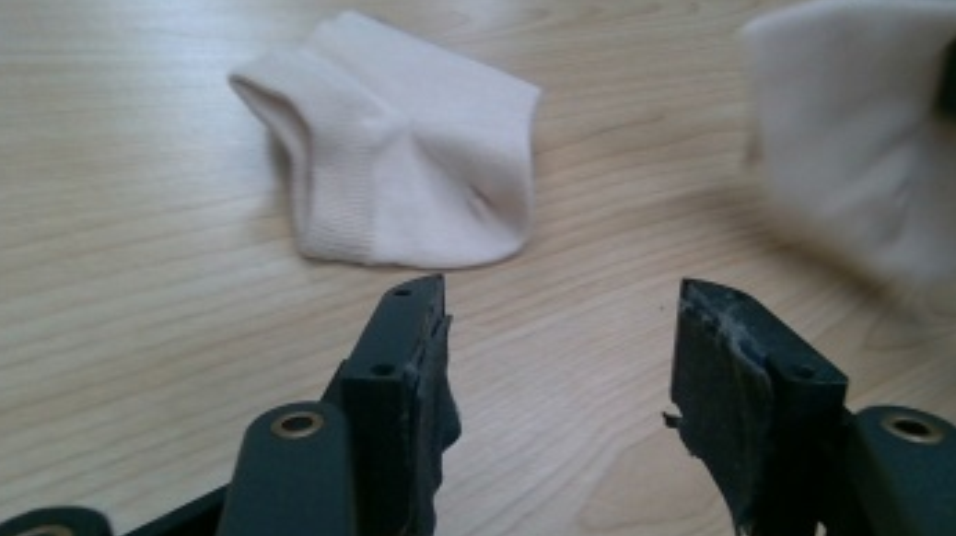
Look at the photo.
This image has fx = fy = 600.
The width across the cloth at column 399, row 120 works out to 7.4 centimetres.
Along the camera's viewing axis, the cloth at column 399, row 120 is 18.7 centimetres out.
